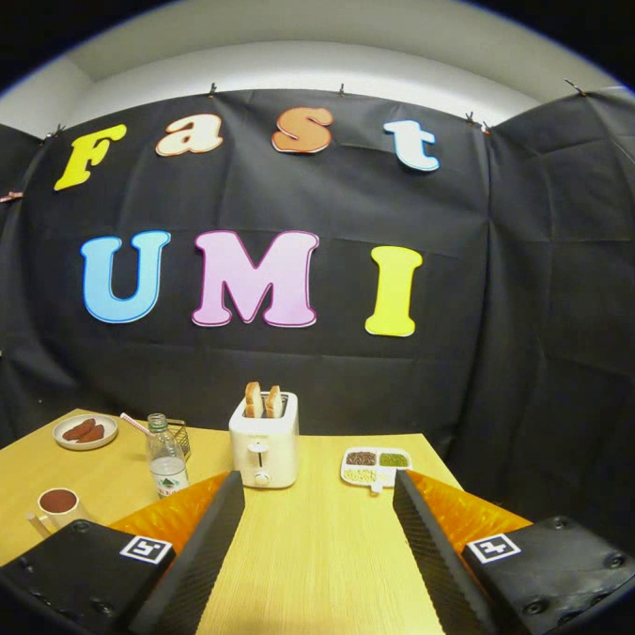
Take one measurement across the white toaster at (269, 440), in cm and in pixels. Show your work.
Real size ≈ 12.3 cm
Edges: (231, 440), (298, 440)
Size in pixels = 298 − 231 = 67 px
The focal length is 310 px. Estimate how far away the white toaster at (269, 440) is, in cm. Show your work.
Depth = focal length × real size ÷ size in pixels = 310 × 12.3 ÷ 67 = 56.9 cm
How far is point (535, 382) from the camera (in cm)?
75.6
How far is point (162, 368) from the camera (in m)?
0.842
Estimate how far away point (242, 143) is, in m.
0.738
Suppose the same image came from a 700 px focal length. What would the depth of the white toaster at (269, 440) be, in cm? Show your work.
Depth = focal length × real size ÷ size in pixels = 700 × 12.3 ÷ 67 = 128.5 cm
